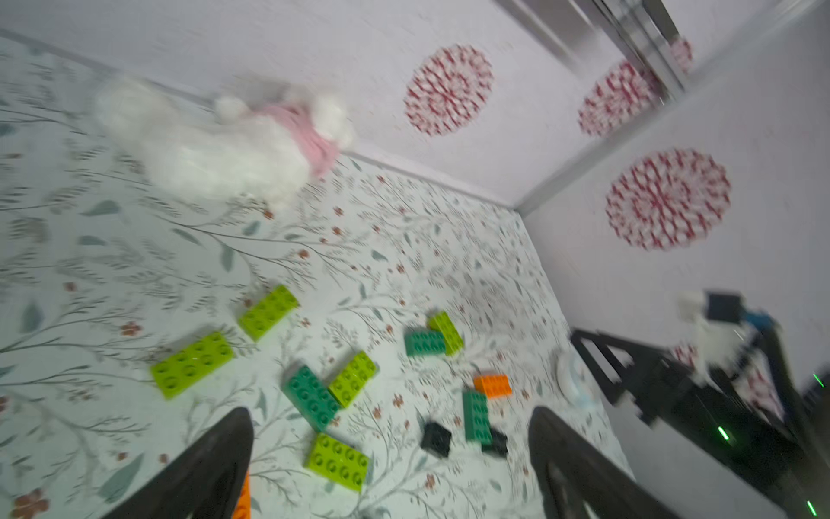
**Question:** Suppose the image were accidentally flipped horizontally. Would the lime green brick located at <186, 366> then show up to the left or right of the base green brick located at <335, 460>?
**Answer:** Right

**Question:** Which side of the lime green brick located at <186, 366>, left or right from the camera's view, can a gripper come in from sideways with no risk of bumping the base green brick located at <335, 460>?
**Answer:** Left

